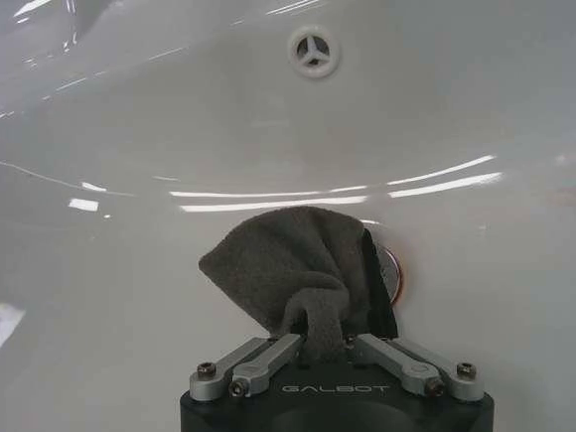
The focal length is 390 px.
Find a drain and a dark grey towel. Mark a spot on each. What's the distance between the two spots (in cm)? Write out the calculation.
Drain: pixel (393, 274), depth ≈ 22.9 cm
Dark grey towel: pixel (283, 266), depth ≈ 20.2 cm
Gap in the image plane ≈ 6.4 cm
Depth gap = 22.9 - 20.2 = 2.7 cm
Straight-line distance = √(gap in the image plane² + depth gap²) = √(6.4² + 2.7²) = 6.9 cm
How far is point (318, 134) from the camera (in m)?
0.235
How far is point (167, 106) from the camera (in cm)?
24.4
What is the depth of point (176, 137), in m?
0.258
